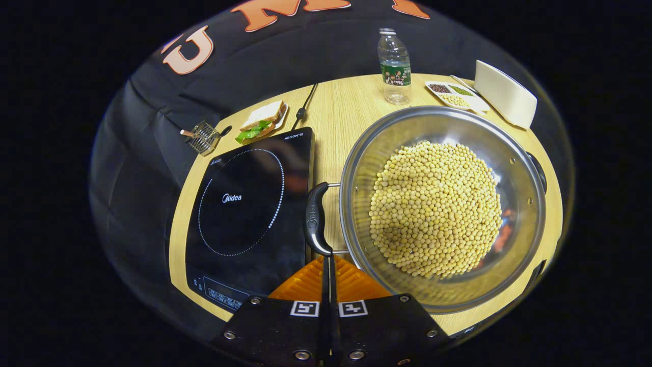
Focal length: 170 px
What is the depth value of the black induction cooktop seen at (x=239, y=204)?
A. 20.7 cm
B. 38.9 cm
A

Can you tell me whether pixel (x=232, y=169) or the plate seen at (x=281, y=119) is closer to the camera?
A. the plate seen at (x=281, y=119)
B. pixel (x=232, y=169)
B

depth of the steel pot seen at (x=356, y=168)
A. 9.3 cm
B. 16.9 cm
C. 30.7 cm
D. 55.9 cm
B

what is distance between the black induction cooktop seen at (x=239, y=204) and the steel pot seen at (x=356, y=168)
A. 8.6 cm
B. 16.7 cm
B

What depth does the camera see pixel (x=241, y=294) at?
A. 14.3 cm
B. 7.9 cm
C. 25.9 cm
A

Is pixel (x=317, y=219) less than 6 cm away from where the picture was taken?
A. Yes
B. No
B

